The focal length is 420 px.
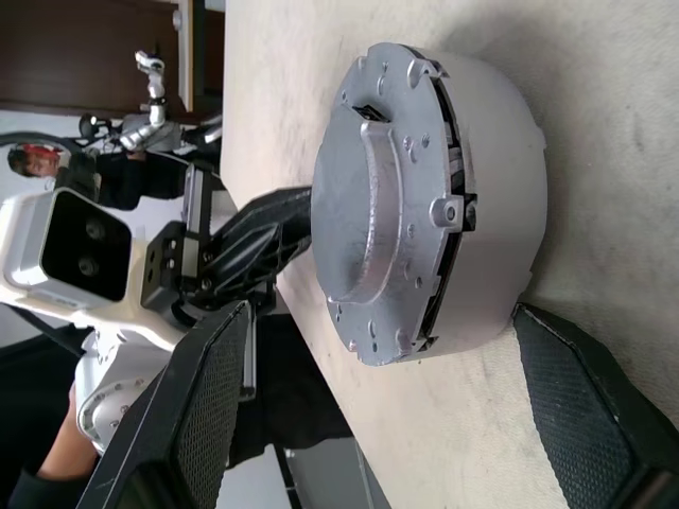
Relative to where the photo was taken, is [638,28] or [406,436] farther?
[406,436]

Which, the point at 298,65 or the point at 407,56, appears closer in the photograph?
the point at 407,56

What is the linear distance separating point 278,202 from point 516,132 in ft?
0.31

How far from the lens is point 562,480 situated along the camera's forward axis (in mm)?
76

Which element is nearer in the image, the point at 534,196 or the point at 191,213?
the point at 534,196

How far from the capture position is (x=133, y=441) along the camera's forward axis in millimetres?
62

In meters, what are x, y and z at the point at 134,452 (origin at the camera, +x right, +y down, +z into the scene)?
(-0.029, 0.029, 0.060)

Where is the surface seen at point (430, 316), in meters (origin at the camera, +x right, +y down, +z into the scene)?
(0.021, 0.014, 0.093)

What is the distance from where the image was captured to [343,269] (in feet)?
0.36

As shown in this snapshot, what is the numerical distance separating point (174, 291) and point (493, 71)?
0.14 m

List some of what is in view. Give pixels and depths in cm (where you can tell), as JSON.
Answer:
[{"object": "housing", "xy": [492, 192], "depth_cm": 8.3}, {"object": "person", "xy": [32, 158]}, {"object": "lid", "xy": [372, 200], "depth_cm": 9.5}]

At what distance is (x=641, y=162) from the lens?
0.08m

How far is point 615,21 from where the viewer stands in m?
0.08

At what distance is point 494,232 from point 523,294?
0.099ft

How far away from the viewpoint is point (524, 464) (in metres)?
0.11

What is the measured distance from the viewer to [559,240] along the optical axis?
0.10 m

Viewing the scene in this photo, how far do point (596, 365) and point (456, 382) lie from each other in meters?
0.07

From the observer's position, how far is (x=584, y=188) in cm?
8.9
